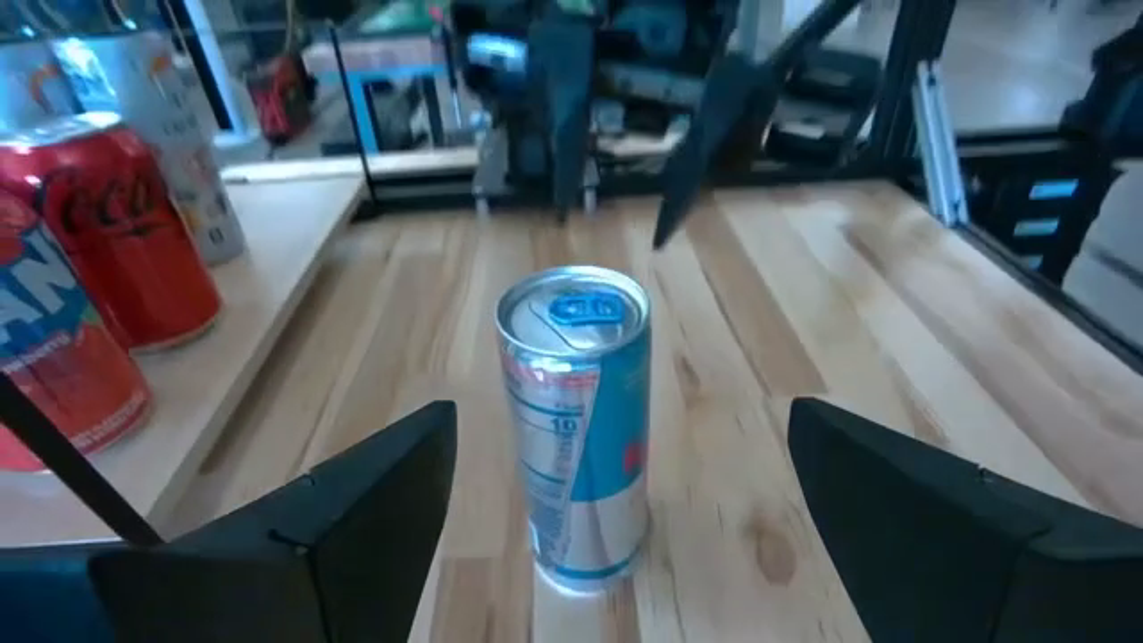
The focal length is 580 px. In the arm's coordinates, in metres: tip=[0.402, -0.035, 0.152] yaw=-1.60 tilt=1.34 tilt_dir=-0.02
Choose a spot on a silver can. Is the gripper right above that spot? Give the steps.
Silver can: at (120, 70)
Where the gripper would land: below the picture
Error right in the picture ≈ -0.286 m
Error up in the picture ≈ 0.295 m
Picture right, in the arm's axes = (cos(yaw), sin(yaw)) = (cos(-1.60), sin(-1.60)) = (-0.029, -1.000)
Picture up, in the arm's axes = (-sin(yaw), cos(yaw)) = (1.000, -0.029)
Move = error right × picture right + error up × picture up = -0.286 × (-0.029, -1.000) + 0.295 × (1.000, -0.029) = (0.303, 0.277) m
Target = tip + move = (0.402, -0.035) + (0.303, 0.277) = (0.705, 0.242) m
Length of the move = √(0.303² + 0.277²) = 0.411 m
Lined up (within 0.02 m)? 0.411 ≥ 0.02, so no
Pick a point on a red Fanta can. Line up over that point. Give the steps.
Red Fanta can: at (65, 363)
Where the gripper would land: below the picture
Error right in the picture ≈ -0.237 m
Error up in the picture ≈ 0.117 m
Picture right, in the arm's axes = (cos(yaw), sin(yaw)) = (cos(-1.60), sin(-1.60)) = (-0.029, -1.000)
Picture up, in the arm's axes = (-sin(yaw), cos(yaw)) = (1.000, -0.029)
Move = error right × picture right + error up × picture up = -0.237 × (-0.029, -1.000) + 0.117 × (1.000, -0.029) = (0.124, 0.234) m
Target = tip + move = (0.402, -0.035) + (0.124, 0.234) = (0.526, 0.199) m
Length of the move = √(0.124² + 0.234²) = 0.265 m
Already lined up (within 0.02 m)? 0.265 ≥ 0.02, so no
